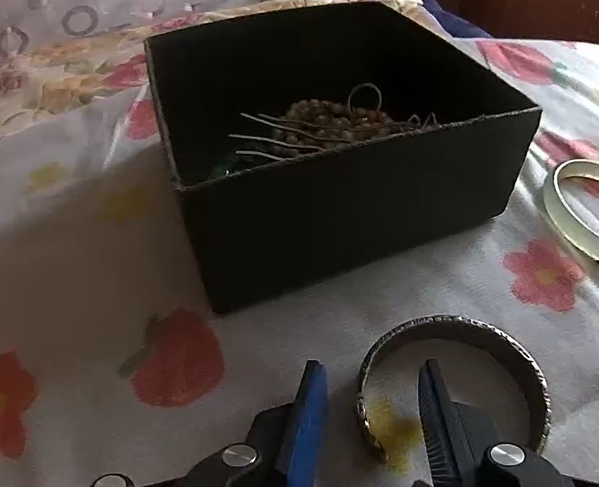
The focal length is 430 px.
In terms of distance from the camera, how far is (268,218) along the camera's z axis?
0.405ft

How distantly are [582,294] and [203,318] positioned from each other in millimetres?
145

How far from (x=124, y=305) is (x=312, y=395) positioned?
8.9cm

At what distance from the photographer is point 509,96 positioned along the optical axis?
0.144 metres

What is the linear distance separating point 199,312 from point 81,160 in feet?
0.436

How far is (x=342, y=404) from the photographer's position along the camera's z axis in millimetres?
125

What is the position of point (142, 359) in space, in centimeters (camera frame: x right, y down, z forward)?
(-5.5, 3.9, 13.9)

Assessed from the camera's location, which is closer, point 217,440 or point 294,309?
point 217,440

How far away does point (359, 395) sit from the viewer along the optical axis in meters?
0.119

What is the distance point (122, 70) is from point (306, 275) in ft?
3.197

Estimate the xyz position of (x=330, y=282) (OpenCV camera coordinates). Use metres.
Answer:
(0.011, 0.014, 0.156)

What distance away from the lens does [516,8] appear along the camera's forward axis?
1351 millimetres

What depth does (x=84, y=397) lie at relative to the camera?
130 mm

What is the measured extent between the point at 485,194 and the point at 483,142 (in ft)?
0.097

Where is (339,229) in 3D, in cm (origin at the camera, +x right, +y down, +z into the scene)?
(1.3, -0.4, 13.8)

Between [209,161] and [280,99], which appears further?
[280,99]

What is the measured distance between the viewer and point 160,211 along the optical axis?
187 millimetres

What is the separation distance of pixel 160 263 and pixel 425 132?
111 millimetres

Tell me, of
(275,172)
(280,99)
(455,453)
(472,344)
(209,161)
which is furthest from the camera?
(280,99)

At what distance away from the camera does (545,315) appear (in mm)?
140

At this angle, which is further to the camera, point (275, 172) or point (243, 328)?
point (243, 328)

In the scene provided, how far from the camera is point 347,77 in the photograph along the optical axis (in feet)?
0.739

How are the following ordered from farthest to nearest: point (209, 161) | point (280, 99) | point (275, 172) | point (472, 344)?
point (280, 99) > point (209, 161) > point (472, 344) > point (275, 172)
